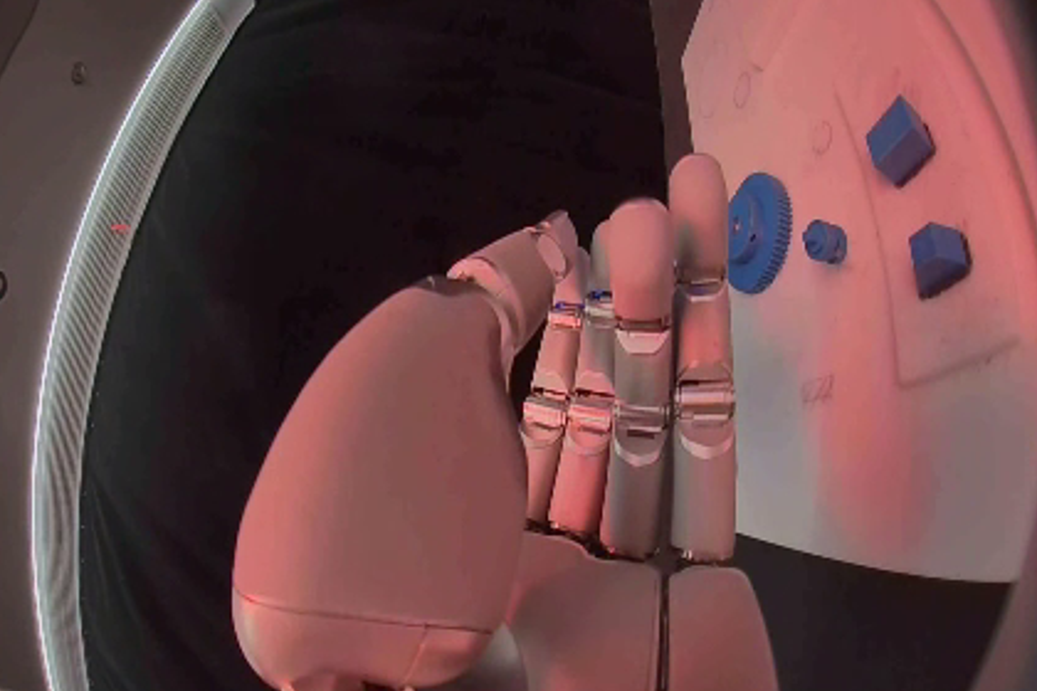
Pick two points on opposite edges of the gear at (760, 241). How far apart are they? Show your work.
Physical span: about 5.6 cm
Edge pixels: (760, 173), (760, 292)
Span in pixels = 292 - 173 = 119 px
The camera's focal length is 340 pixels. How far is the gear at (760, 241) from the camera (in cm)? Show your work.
Distance = focal length * physical span / span in pixels = 340 * 5.6 / 119 = 16.0 cm
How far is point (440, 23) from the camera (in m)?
0.770
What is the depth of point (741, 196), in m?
0.159
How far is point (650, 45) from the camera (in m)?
0.698
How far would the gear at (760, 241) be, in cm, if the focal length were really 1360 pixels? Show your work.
Distance = focal length * physical span / span in pixels = 1360 * 5.6 / 119 = 64.0 cm
